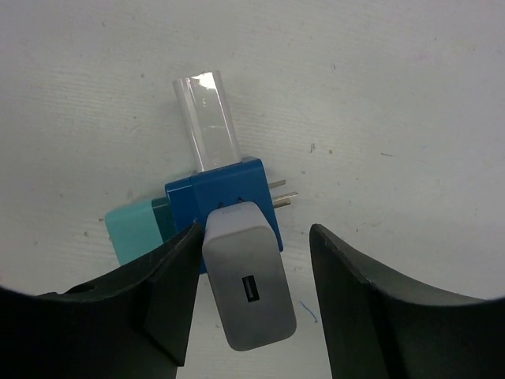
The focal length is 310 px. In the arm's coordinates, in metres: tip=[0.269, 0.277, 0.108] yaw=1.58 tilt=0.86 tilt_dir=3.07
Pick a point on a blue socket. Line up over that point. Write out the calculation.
Blue socket: at (225, 190)
Going straight down, the gripper lands at: (255, 231)
Gap right in the image ≈ -0.015 m
Gap up in the image ≈ 0.019 m
Image right, in the arm's axes = (cos(yaw), sin(yaw)) = (cos(1.58), sin(1.58)) = (-0.009, 1.000)
Image up, in the arm's axes = (-sin(yaw), cos(yaw)) = (-1.000, -0.009)
Move = gap right × image right + gap up × image up = -0.015 × (-0.009, 1.000) + 0.019 × (-1.000, -0.009) = (-0.019, -0.015) m
New position = tip + move = (0.269, 0.277) + (-0.019, -0.015) = (0.250, 0.262) m
Distance to move = √((-0.019)² + (-0.015)²) = 0.024 m
Lined up to begin with (within 0.02 m)? 0.024 ≥ 0.02, so no
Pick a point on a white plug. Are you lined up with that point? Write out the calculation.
White plug: at (248, 294)
Going straight down, the gripper lands at: (255, 231)
Gap right in the image ≈ -0.005 m
Gap up in the image ≈ -0.020 m
Image right, in the arm's axes = (cos(yaw), sin(yaw)) = (cos(1.58), sin(1.58)) = (-0.009, 1.000)
Image up, in the arm's axes = (-sin(yaw), cos(yaw)) = (-1.000, -0.009)
Move = gap right × image right + gap up × image up = -0.005 × (-0.009, 1.000) + (-0.020) × (-1.000, -0.009) = (0.020, -0.005) m
New position = tip + move = (0.269, 0.277) + (0.020, -0.005) = (0.289, 0.272) m
Distance to move = √(0.020² + (-0.005)²) = 0.021 m
Lined up (within 0.02 m)? 0.021 ≥ 0.02, so no
